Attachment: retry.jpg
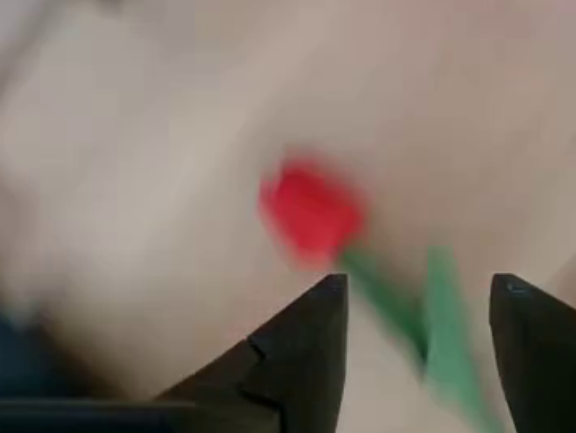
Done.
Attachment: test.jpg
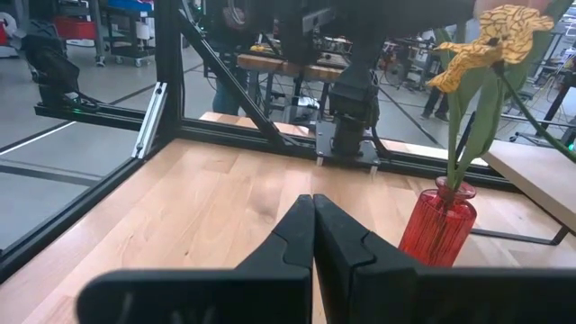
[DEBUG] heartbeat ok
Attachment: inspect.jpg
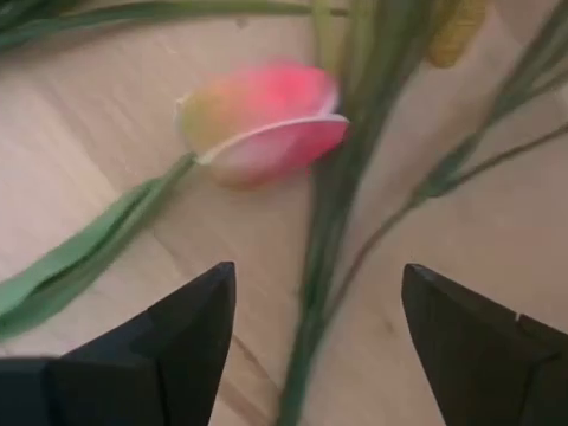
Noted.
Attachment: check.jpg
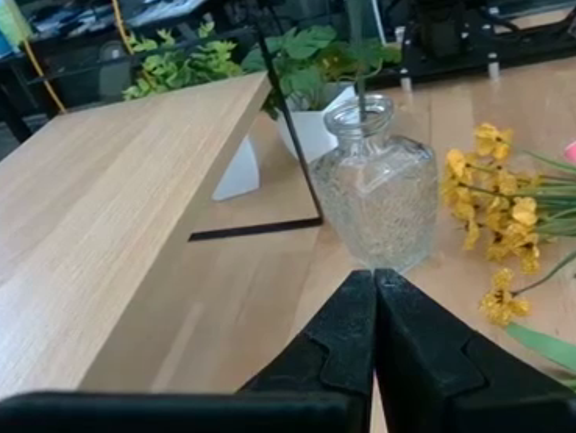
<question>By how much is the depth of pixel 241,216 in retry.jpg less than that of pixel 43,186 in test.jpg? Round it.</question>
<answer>54 inches</answer>
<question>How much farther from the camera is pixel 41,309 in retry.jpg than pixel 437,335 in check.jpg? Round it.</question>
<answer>7 inches</answer>
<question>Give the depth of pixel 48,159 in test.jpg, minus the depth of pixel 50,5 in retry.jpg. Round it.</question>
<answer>64 inches</answer>
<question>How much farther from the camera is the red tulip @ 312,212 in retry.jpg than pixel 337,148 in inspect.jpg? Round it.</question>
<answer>3 inches</answer>
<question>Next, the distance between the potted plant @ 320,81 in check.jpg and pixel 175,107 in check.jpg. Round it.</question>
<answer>7 inches</answer>
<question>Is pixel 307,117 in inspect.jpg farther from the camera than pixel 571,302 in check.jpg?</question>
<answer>no</answer>
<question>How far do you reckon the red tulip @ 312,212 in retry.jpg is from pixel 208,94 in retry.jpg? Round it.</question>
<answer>3 inches</answer>
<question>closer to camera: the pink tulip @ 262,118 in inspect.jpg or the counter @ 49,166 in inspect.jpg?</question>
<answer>the pink tulip</answer>
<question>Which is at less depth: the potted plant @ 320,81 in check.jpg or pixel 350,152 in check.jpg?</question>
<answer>pixel 350,152 in check.jpg</answer>
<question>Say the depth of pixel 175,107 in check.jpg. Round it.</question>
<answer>15 inches</answer>
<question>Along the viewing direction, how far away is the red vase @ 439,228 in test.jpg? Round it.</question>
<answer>11 inches</answer>
